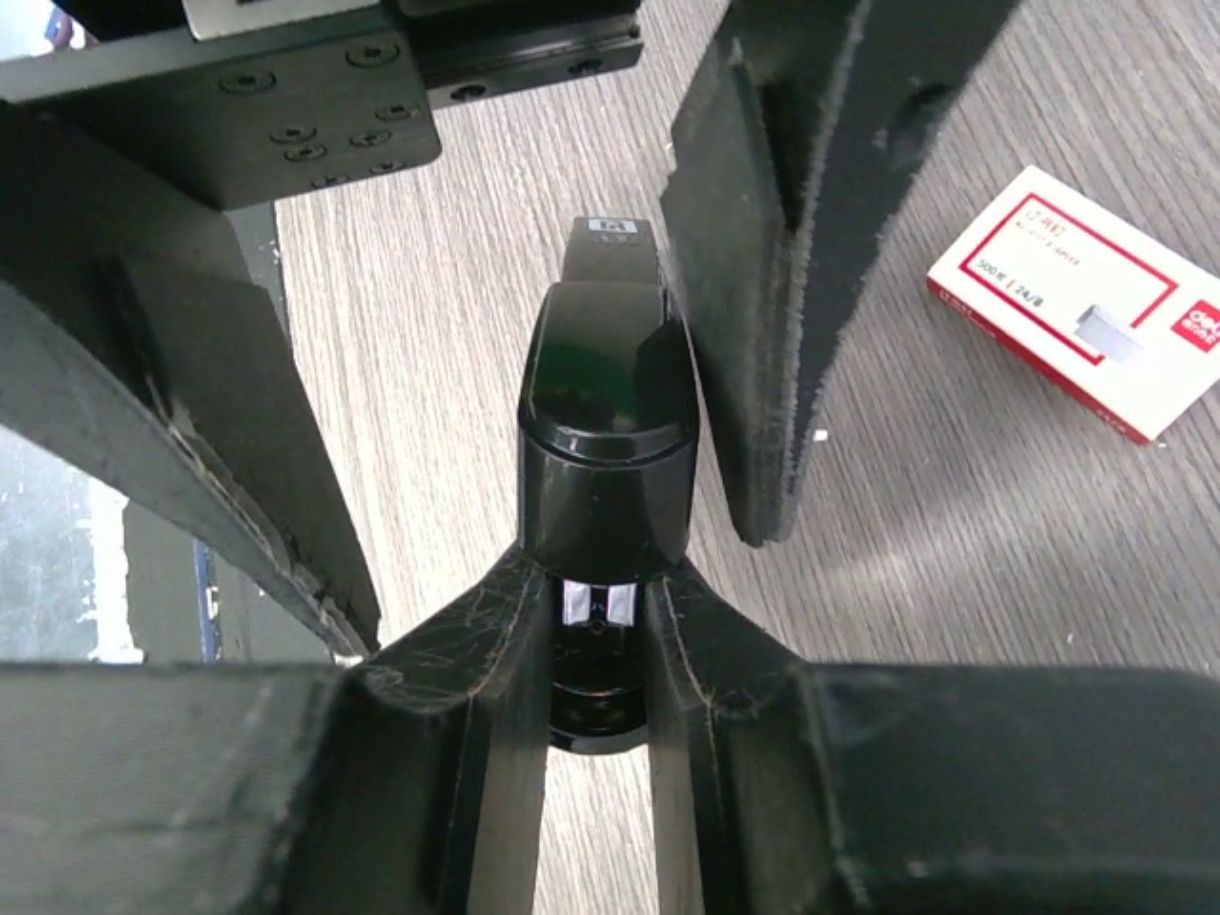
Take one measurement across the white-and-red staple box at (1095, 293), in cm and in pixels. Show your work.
True span: about 4.1 cm
Edges: (1041, 368), (1142, 232)
Apparent span = sqrt((1142 - 1041)^2 + (368 - 232)^2) = 169 px
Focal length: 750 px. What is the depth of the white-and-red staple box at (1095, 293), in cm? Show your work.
Distance = focal length * true span / apparent span = 750 * 4.1 / 169 = 18.2 cm
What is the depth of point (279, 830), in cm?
3.0
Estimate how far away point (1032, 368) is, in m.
0.199
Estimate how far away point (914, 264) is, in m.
0.216
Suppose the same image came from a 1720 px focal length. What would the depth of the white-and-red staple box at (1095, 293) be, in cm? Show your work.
Distance = focal length * true span / apparent span = 1720 * 4.1 / 169 = 41.7 cm
